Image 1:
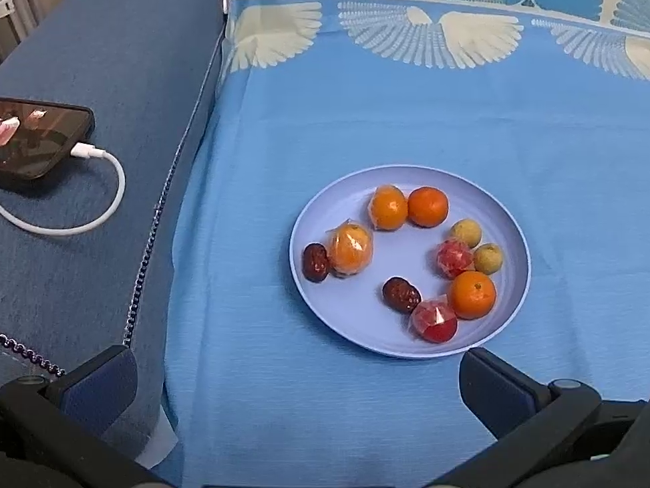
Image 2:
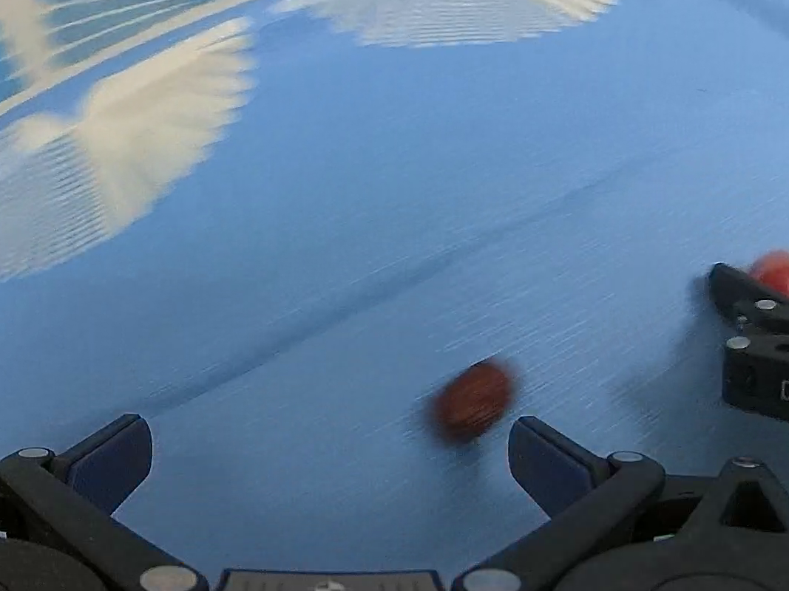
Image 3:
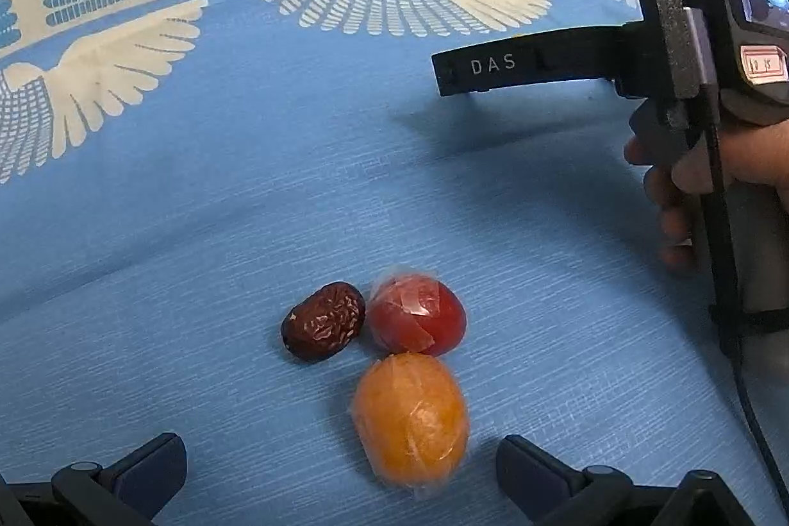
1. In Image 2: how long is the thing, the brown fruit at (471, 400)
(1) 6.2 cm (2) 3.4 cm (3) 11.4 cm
2
